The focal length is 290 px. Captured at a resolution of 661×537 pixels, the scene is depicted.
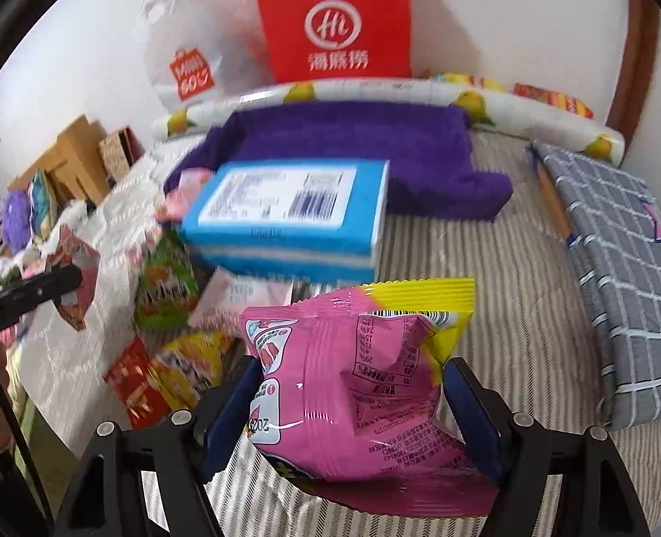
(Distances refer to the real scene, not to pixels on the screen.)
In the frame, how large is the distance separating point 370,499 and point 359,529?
0.281ft

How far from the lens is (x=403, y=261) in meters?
0.228

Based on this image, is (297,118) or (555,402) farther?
(297,118)

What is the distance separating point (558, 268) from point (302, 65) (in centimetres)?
45.9

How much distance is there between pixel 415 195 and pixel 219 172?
177 mm

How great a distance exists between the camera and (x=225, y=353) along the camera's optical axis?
184 millimetres

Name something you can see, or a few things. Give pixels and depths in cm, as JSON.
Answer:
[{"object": "blue box", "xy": [291, 214], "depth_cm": 18.9}]

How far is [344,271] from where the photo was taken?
0.199 meters

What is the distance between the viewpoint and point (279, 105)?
15.35 inches

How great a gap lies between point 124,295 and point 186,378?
0.175 metres

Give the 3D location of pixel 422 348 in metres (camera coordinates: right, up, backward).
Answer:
(0.035, -0.030, -0.102)

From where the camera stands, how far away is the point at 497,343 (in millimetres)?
173

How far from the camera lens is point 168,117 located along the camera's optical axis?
438 mm

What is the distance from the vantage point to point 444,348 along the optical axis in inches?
4.18

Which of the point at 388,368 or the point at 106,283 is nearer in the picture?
the point at 388,368

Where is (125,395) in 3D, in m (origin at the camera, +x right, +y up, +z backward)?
(-0.158, -0.091, -0.159)

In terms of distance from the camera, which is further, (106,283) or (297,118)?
(297,118)

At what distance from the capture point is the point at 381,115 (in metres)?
0.359
